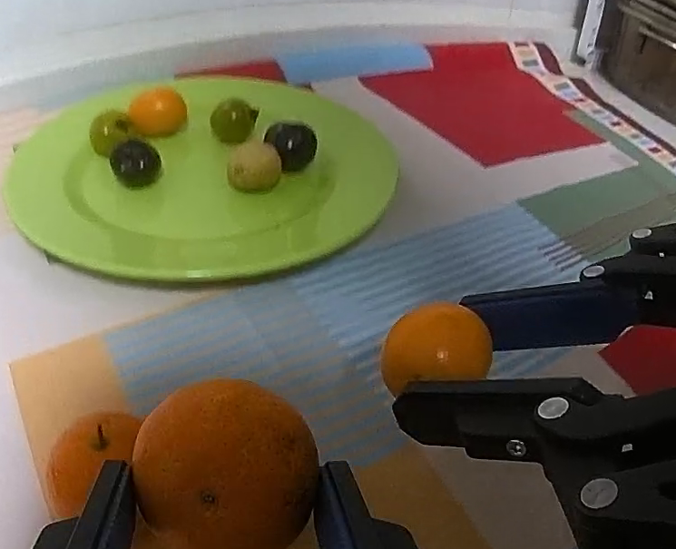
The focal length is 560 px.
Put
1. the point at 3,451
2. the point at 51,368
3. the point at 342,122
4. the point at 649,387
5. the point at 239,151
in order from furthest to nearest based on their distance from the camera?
1. the point at 342,122
2. the point at 239,151
3. the point at 649,387
4. the point at 51,368
5. the point at 3,451

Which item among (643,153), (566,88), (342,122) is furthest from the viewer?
(566,88)

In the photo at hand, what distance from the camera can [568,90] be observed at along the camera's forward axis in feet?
1.769

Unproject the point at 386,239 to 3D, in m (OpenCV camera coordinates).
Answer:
(0.026, -0.018, 0.289)

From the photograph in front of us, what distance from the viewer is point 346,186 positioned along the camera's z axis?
0.984 ft

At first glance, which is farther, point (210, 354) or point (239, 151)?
point (239, 151)

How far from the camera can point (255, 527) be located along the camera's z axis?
95 mm

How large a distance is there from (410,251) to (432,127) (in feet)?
0.526

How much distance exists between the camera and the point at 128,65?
0.367 metres

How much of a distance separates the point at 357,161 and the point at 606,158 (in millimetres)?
246

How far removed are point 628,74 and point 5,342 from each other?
679 millimetres

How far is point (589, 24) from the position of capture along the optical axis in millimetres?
601

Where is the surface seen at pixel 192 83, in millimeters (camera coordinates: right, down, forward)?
(-98, -139, 373)

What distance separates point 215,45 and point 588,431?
15.31 inches

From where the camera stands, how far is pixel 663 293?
0.462 ft

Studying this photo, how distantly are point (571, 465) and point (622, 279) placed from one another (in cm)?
7.2

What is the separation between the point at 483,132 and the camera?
41.3 centimetres

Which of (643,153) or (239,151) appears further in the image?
(643,153)

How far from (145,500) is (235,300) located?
146mm

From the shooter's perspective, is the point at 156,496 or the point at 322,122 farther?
the point at 322,122

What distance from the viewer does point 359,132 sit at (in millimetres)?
338

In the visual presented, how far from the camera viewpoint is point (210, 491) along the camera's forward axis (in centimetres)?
9.3

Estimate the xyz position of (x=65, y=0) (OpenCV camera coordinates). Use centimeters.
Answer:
(-17.8, -19.9, 32.3)
